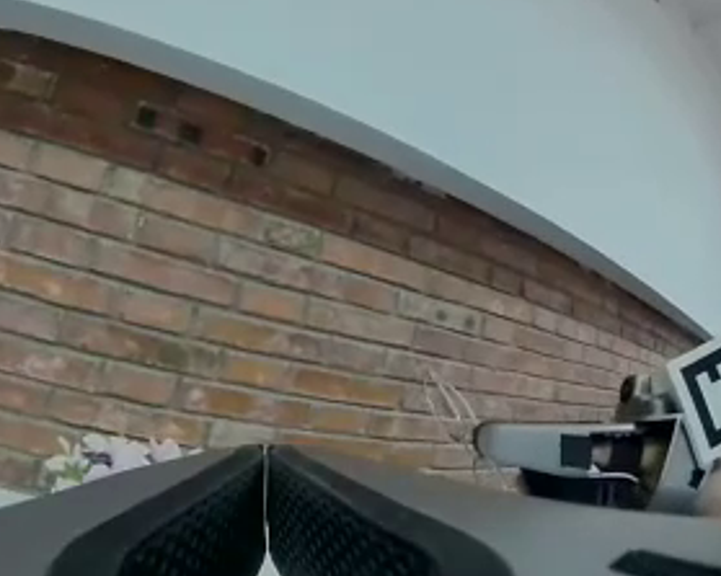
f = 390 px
For this image, determine the depth of point (311, 254). In m, please. Digits only.
Answer: 0.659
For this image, determine the depth of point (76, 411). In m, please. Digits only.
Answer: 0.460
For this image, determine the depth of point (507, 169). In m, please. Digits only.
Answer: 0.712
